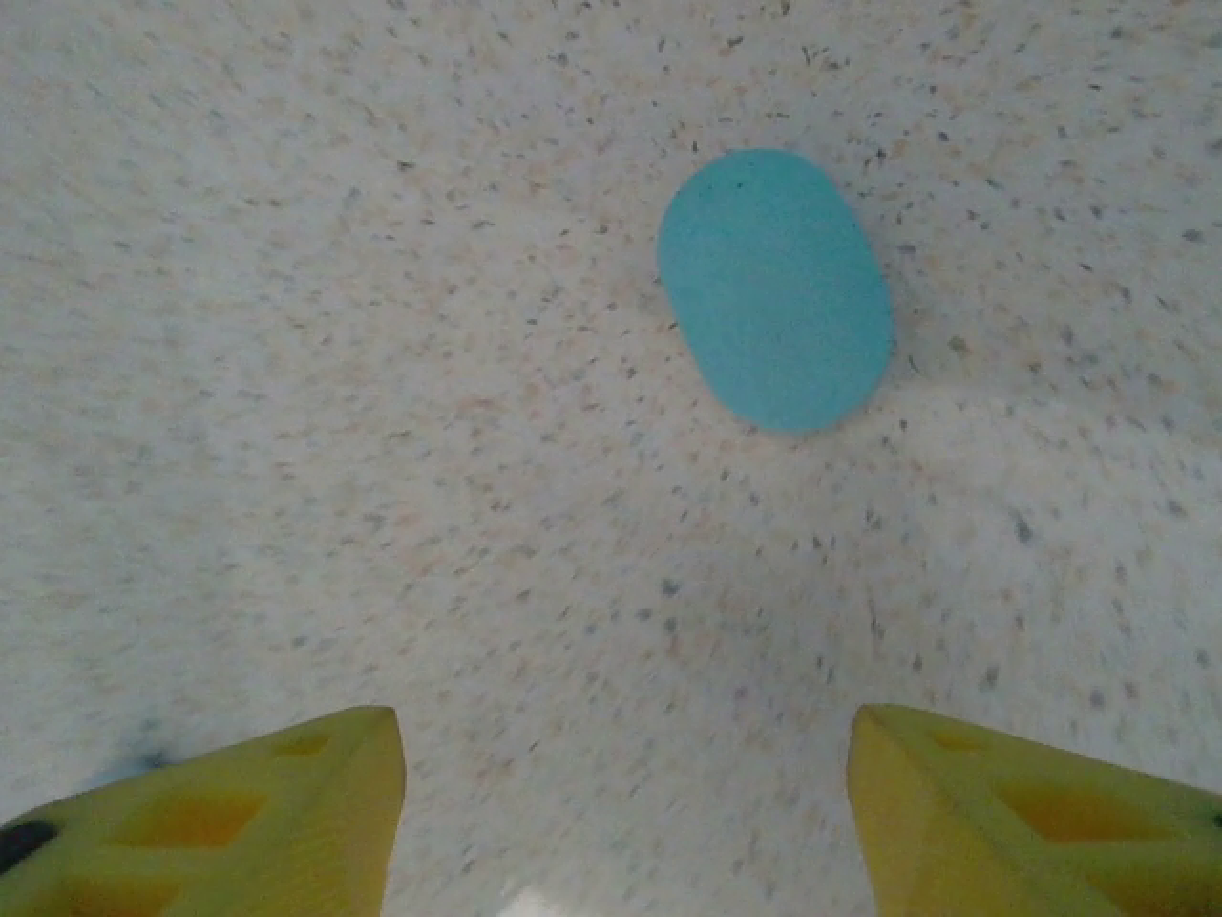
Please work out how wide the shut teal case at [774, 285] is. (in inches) Approximately 1.6in.
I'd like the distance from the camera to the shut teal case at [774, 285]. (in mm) Approximately 150mm.
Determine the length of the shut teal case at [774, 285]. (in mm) Approximately 59mm.
